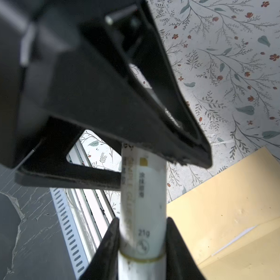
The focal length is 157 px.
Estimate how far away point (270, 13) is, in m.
0.36
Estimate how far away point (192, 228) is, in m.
0.29
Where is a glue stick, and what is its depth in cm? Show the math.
Pixel: (143, 206)
Edges: (120, 211), (166, 212)
Apparent span = sqrt((166 - 120)^2 + (212 - 211)^2) = 46 px
True span ≈ 2.2 cm
Depth = focal length * true span / apparent span = 157 * 2.2 / 46 = 7.5 cm
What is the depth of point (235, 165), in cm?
29.8
